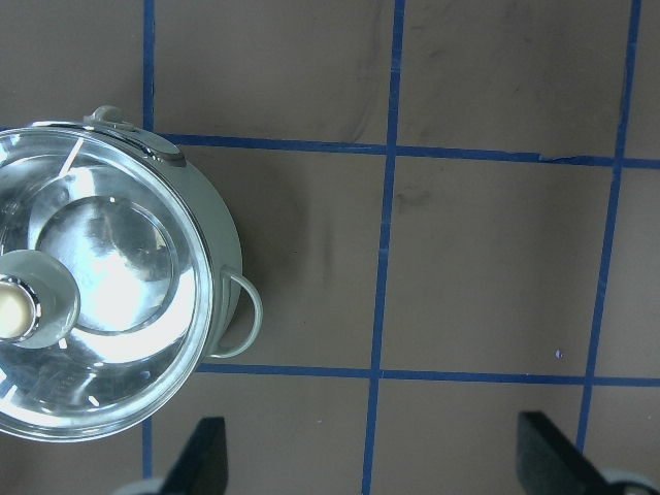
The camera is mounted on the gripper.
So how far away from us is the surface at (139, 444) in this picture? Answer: approx. 52.0 centimetres
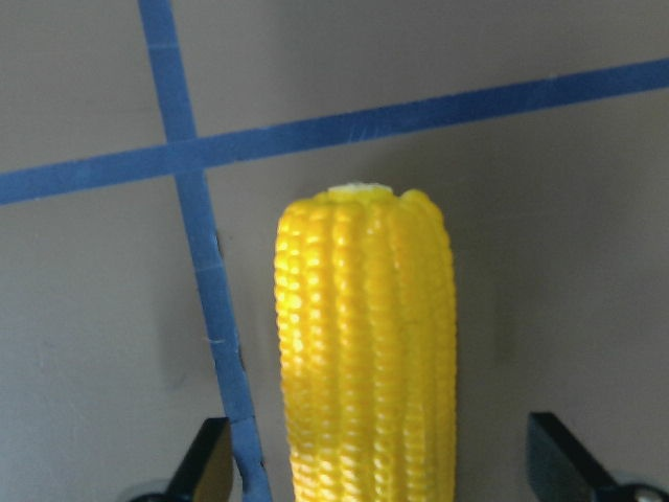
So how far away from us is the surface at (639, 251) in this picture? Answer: approx. 17.0 centimetres
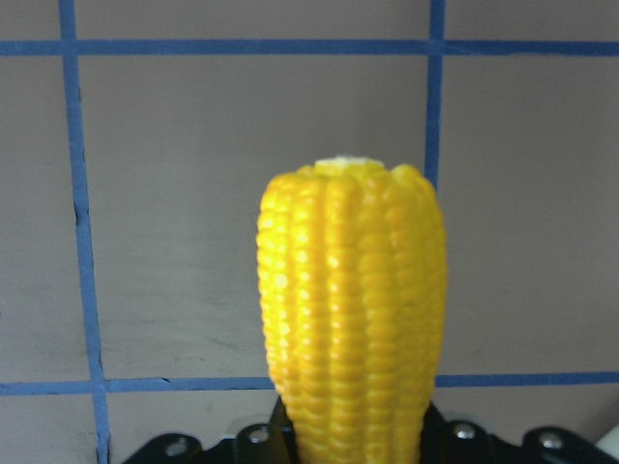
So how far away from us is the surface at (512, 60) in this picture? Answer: approx. 29.7 centimetres
